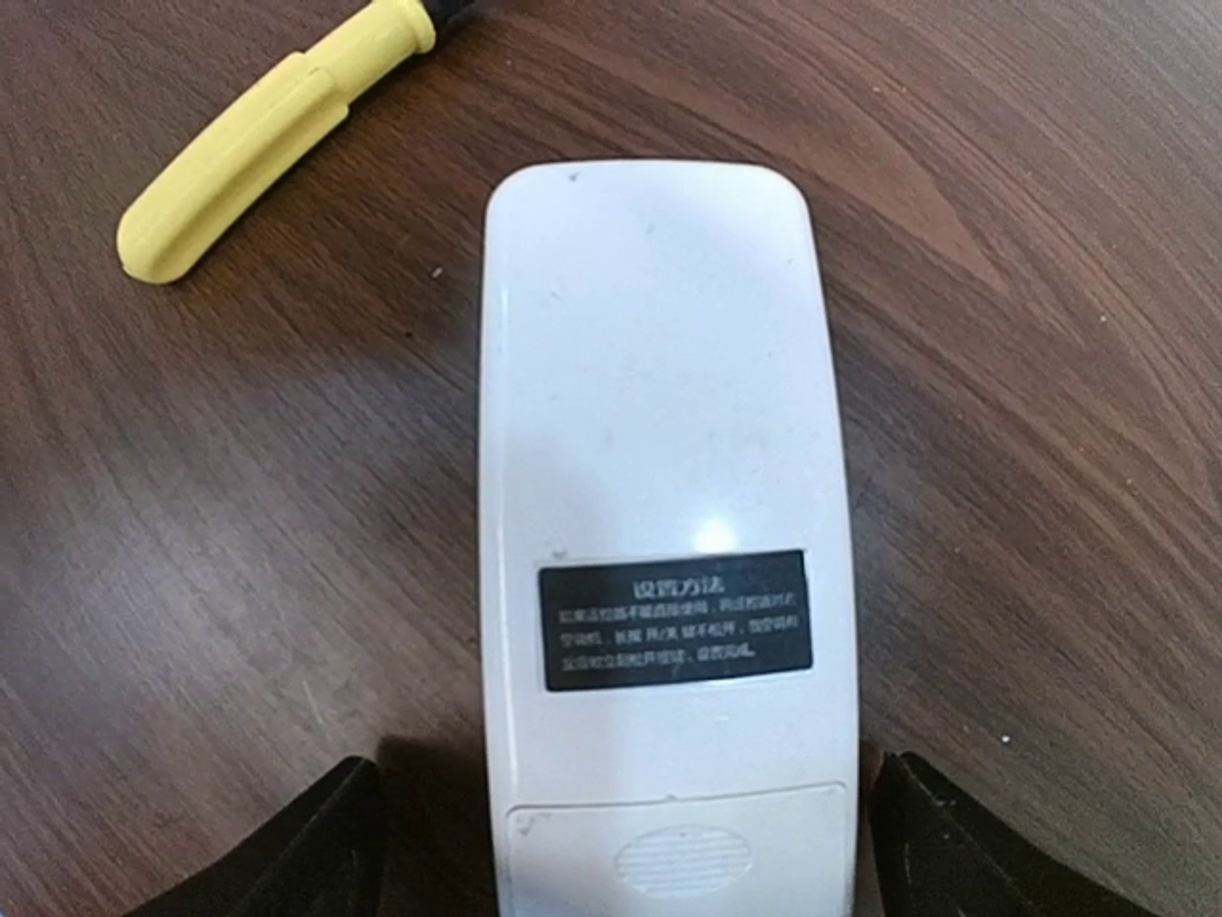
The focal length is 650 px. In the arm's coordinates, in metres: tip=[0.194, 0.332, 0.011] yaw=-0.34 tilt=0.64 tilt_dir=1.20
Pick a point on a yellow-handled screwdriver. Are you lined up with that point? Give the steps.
Yellow-handled screwdriver: at (294, 106)
Where the gripper would land if lowered straight down: (631, 801)
Error right in the image ≈ -0.065 m
Error up in the image ≈ 0.123 m
Image right, in the arm's axes = (cos(yaw), sin(yaw)) = (cos(-0.34), sin(-0.34)) = (0.943, -0.333)
Image up, in the arm's axes = (-sin(yaw), cos(yaw)) = (0.333, 0.943)
Move = error right × image right + error up × image up = -0.065 × (0.943, -0.333) + 0.123 × (0.333, 0.943) = (-0.020, 0.138) m
Goal = tip + move = (0.194, 0.332) + (-0.020, 0.138) = (0.174, 0.470) m
Length of the move = √((-0.020)² + 0.138²) = 0.139 m
Lined up (within 0.02 m)? 0.139 ≥ 0.02, so no
